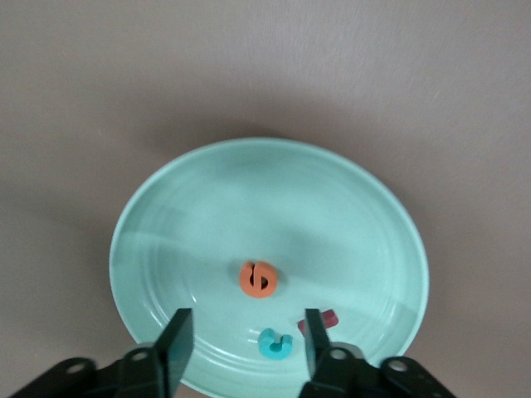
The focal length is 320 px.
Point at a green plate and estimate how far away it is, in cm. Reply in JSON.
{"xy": [207, 207], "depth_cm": 20.7}
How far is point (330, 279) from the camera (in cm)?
21.9
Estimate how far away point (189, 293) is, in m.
0.232
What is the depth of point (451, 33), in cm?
16.5
